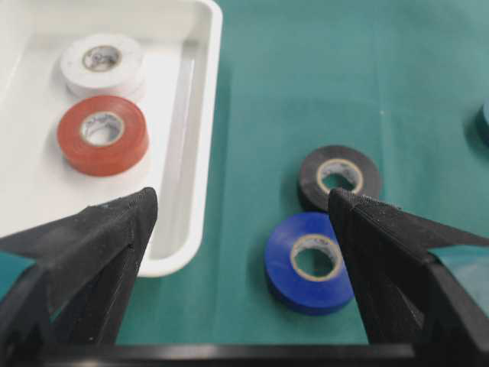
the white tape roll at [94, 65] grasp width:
75 mm.
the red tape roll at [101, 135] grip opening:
73 mm.
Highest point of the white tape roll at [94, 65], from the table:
22 mm.
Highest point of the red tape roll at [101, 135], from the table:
24 mm.
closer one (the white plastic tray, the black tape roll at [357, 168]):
The black tape roll.
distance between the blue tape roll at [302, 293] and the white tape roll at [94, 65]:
293 mm.
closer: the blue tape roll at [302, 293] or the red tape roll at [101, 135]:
The blue tape roll.
